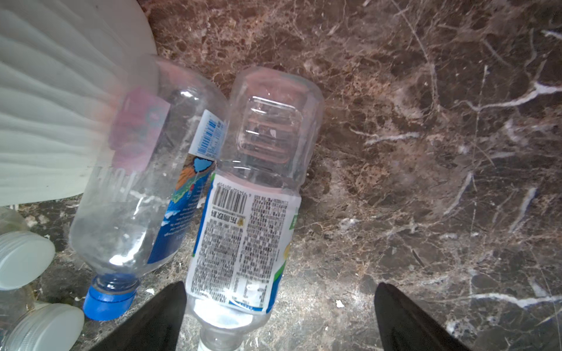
Input: Is the pixel column number of the blue-capped bottle seen at 159,154 lower than that of the image's centre column?
Output: yes
Input: In a sideways sweep starting at the far left edge of the camera view, does the gripper line up with the blue-capped bottle seen at 159,154 before or after its current spot?
Output: before
